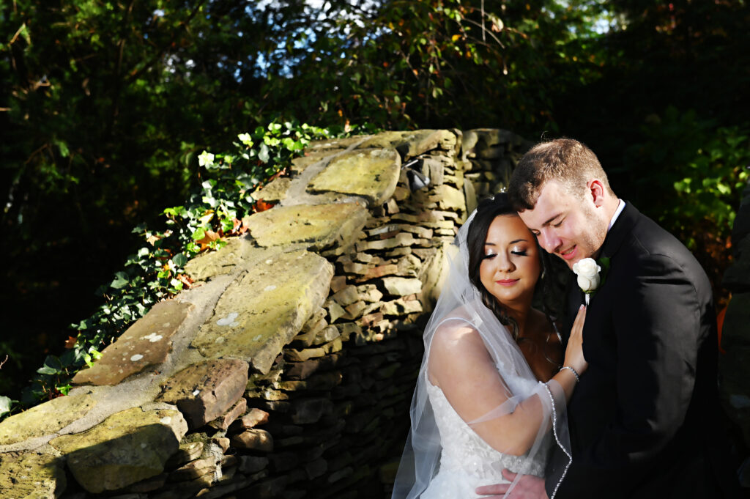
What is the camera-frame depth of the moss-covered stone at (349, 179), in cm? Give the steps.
Opposite edges: (311, 180), (398, 180)
Actual size across the line of sight ≈ 28.5 cm
Size in pixels = 398 - 311 = 87 px
Focal length ≈ 1290 px
Depth = focal length × actual size / size in pixels = 1290 × 28.5 / 87 = 422.6 cm
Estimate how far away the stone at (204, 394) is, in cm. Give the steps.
Opposite edges: (184, 418), (246, 362)
Actual size across the line of sight ≈ 20.1 cm
Size in pixels = √((246 - 184)² + (418 - 362)²) = 84 px
Depth = focal length × actual size / size in pixels = 1290 × 20.1 / 84 = 308.7 cm
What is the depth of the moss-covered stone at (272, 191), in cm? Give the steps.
Opposite edges: (256, 199), (288, 177)
Actual size across the line of sight ≈ 12.6 cm
Size in pixels = √((288 - 256)² + (199 - 177)²) = 39 px
Depth = focal length × actual size / size in pixels = 1290 × 12.6 / 39 = 416.8 cm
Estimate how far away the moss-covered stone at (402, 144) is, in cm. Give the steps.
Opposite edges: (357, 147), (456, 141)
Actual size across the line of sight ≈ 34.9 cm
Size in pixels = √((456 - 357)² + (147 - 141)²) = 99 px
Depth = focal length × actual size / size in pixels = 1290 × 34.9 / 99 = 454.8 cm
